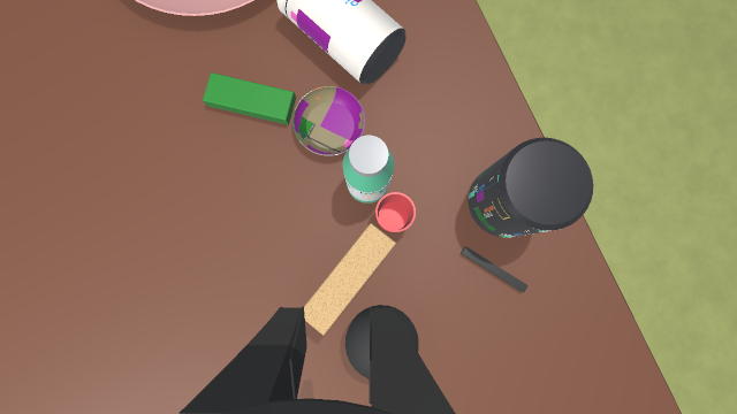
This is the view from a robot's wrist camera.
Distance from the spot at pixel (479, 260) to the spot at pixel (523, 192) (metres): 0.11
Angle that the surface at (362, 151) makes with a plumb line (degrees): 90
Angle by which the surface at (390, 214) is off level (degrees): 0
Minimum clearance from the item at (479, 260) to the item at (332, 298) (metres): 0.07
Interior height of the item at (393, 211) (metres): 0.04
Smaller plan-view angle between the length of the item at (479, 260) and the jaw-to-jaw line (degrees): 32
